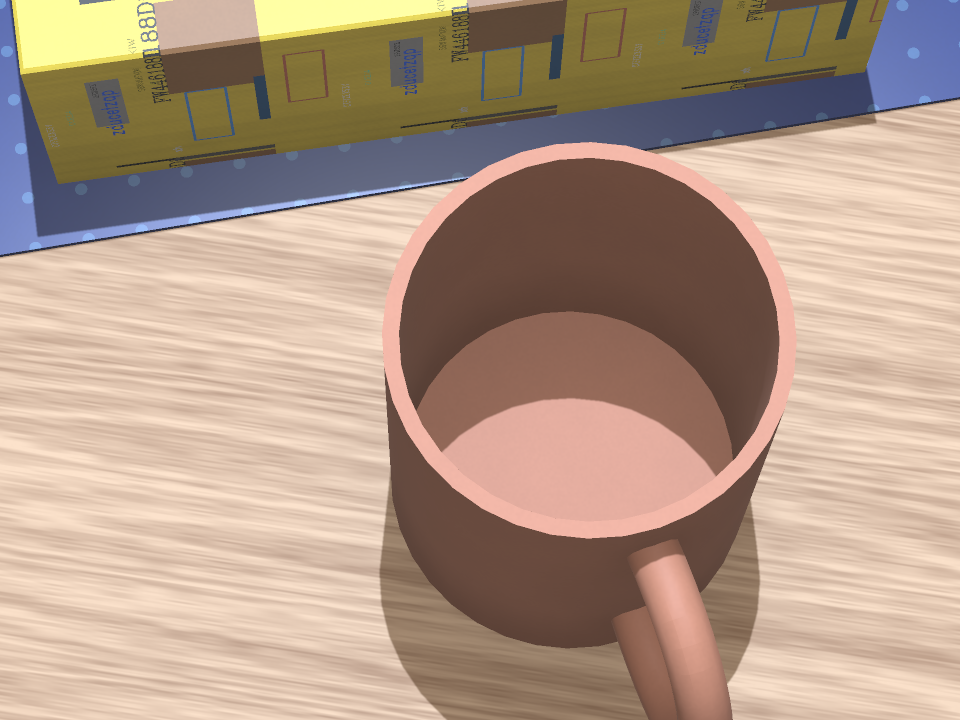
- distance from the spot at pixel x=259, y=199 to the mug at pixel x=587, y=404: 8.2 centimetres
- the mug at pixel x=587, y=404 distance from lens: 63.9 centimetres
- line length the spot at pixel x=900, y=451 to the spot at pixel x=591, y=465: 6.4 centimetres
- range the spot at pixel x=648, y=631 to the spot at pixel x=519, y=309: 7.6 centimetres
